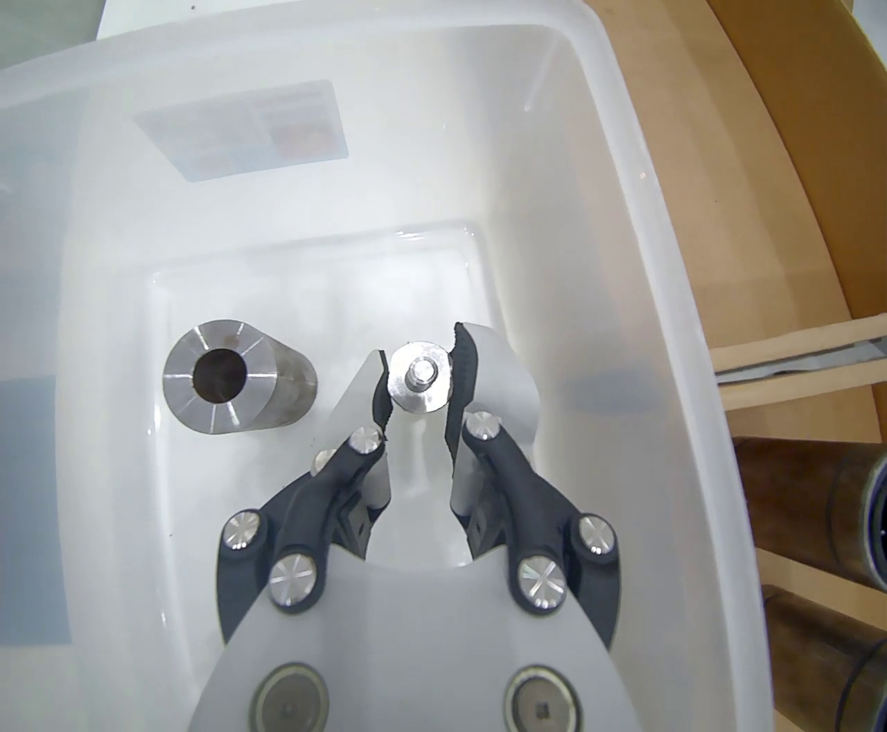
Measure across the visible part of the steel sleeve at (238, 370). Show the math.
Actual size ≈ 3.6 cm
Endpoints: (234, 320), (244, 431)
Size in pixels = √((244 − 234)² + (431 − 320)²) = 111 px
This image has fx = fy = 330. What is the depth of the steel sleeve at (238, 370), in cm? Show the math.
Depth = focal length × actual size ÷ size in pixels = 330 × 3.6 ÷ 111 = 10.7 cm
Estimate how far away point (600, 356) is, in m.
0.10
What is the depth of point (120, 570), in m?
0.14
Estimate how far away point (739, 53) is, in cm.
20.9
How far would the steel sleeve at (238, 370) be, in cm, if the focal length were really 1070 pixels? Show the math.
Depth = focal length × actual size ÷ size in pixels = 1070 × 3.6 ÷ 111 = 34.7 cm
